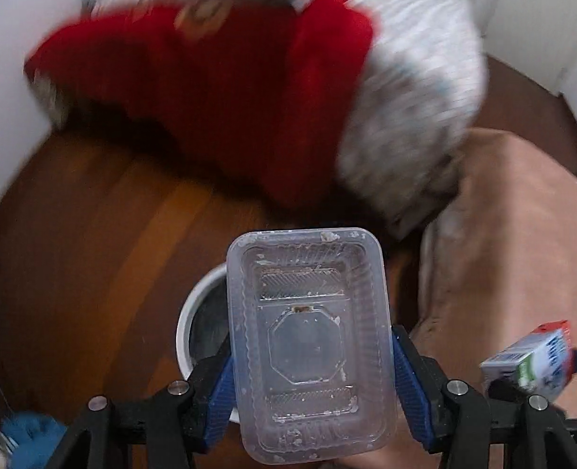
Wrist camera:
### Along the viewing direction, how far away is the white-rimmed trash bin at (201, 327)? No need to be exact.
18 in

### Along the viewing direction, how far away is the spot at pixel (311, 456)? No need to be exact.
3 in

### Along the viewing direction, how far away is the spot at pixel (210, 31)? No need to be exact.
19 in

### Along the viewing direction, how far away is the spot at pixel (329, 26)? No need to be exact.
16 in

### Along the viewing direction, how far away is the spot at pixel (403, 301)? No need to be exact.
27 in

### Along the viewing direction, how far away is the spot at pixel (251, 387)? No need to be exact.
4 in

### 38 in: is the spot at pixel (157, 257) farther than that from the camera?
no

